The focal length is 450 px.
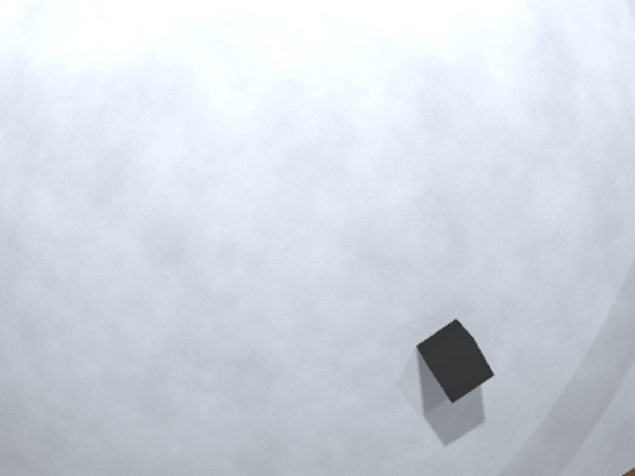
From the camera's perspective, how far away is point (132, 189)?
289mm

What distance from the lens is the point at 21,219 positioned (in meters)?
0.29

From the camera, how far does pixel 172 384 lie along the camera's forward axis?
0.32 meters

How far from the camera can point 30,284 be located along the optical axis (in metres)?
0.30

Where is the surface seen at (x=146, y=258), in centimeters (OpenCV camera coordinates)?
(-11.8, 1.2, 29.7)

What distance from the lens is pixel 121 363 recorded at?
0.31 meters

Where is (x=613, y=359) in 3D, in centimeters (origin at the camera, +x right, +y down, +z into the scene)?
(26.1, 9.7, 32.8)

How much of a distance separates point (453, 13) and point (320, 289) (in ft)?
0.70

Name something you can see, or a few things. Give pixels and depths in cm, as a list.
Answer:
- cube (455,361): 28.2 cm

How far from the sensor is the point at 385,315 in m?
0.31

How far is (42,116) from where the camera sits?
0.904 feet

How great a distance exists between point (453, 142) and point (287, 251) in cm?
13.4

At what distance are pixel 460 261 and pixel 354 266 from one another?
0.249 ft

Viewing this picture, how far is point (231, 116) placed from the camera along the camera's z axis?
28.3 cm
